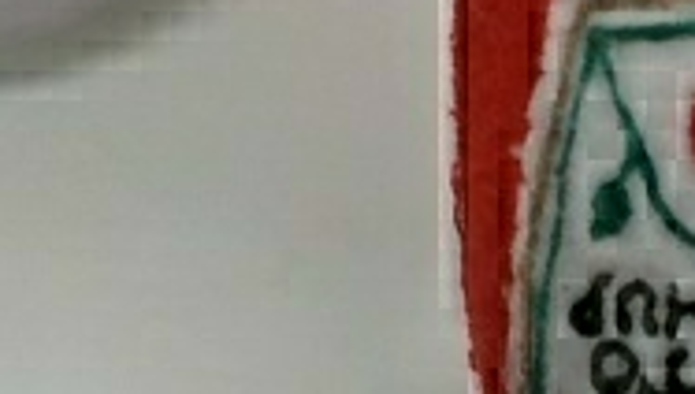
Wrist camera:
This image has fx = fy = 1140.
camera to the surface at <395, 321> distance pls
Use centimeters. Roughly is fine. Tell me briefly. In this image, the depth of the surface at <395, 321> is roughly 28 centimeters.
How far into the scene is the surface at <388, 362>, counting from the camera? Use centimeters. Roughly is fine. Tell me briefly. Along the camera's viewing axis, the surface at <388, 362> is 28 centimeters out.
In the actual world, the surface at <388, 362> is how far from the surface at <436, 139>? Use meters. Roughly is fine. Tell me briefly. The surface at <388, 362> and the surface at <436, 139> sit about 0.06 meters from each other.
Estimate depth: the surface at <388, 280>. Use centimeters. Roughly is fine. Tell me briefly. The surface at <388, 280> lies at roughly 29 centimeters from the camera.
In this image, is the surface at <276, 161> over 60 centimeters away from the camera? No
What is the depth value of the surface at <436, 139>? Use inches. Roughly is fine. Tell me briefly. The surface at <436, 139> lies at roughly 11 inches from the camera.
